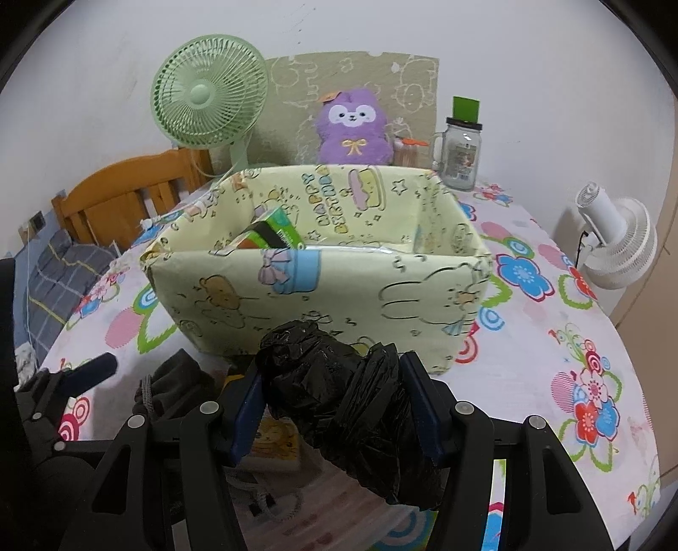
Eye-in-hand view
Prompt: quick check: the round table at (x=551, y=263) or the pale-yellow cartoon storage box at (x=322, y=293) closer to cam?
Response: The pale-yellow cartoon storage box

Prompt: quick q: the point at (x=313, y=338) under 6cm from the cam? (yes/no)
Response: No

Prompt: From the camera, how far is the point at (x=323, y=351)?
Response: 10.4cm

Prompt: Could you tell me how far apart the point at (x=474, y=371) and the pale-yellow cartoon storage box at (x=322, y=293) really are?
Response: 13.2cm

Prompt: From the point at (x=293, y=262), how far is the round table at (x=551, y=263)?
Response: 34.4cm

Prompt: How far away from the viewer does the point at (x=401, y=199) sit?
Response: 23.0cm

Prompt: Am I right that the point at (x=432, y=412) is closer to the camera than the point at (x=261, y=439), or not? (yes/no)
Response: Yes

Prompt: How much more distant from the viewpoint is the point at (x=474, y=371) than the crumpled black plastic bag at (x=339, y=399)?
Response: 7.4cm

